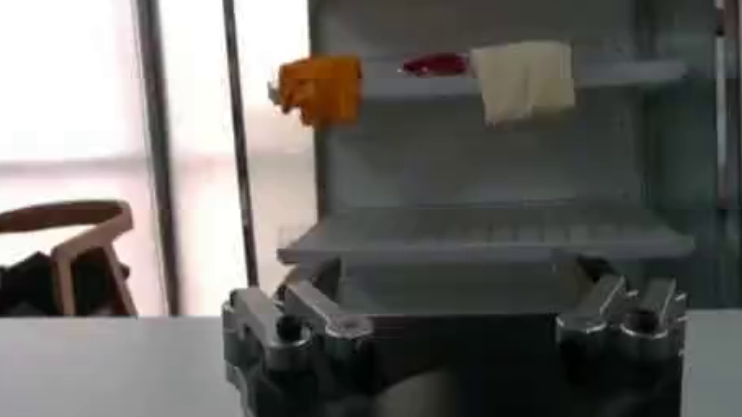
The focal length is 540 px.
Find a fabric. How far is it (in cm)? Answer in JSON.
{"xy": [522, 69], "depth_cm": 111.5}
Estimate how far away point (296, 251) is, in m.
1.212
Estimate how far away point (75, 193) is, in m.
1.989
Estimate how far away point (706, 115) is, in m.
1.024
